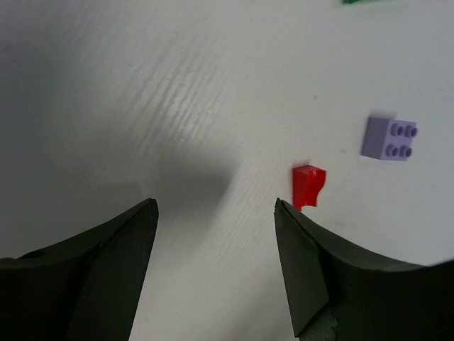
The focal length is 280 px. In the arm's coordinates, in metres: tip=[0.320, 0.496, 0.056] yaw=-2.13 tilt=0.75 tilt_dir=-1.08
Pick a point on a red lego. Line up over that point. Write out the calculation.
Red lego: at (309, 177)
Where the gripper would land: (194, 187)
Gap right in the image ≈ 0.078 m
Gap up in the image ≈ 0.003 m
Image right, in the arm's axes = (cos(yaw), sin(yaw)) = (cos(-2.13), sin(-2.13)) = (-0.531, -0.848)
Image up, in the arm's axes = (-sin(yaw), cos(yaw)) = (0.848, -0.531)
Move = gap right × image right + gap up × image up = 0.078 × (-0.531, -0.848) + 0.003 × (0.848, -0.531) = (-0.039, -0.068) m
Goal = tip + move = (0.320, 0.496) + (-0.039, -0.068) = (0.281, 0.428) m
Distance to move = √((-0.039)² + (-0.068)²) = 0.078 m
Lined up to begin with (within 0.02 m)? 0.078 ≥ 0.02, so no
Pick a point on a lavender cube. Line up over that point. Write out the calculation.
Lavender cube: at (388, 138)
Where the gripper would land: (194, 187)
Gap right in the image ≈ 0.146 m
Gap up in the image ≈ 0.029 m
Image right, in the arm's axes = (cos(yaw), sin(yaw)) = (cos(-2.13), sin(-2.13)) = (-0.531, -0.848)
Image up, in the arm's axes = (-sin(yaw), cos(yaw)) = (0.848, -0.531)
Move = gap right × image right + gap up × image up = 0.146 × (-0.531, -0.848) + 0.029 × (0.848, -0.531) = (-0.053, -0.139) m
Goal = tip + move = (0.320, 0.496) + (-0.053, -0.139) = (0.267, 0.357) m
Distance to move = √((-0.053)² + (-0.139)²) = 0.149 m
Lined up to begin with (within 0.02 m)? 0.149 ≥ 0.02, so no
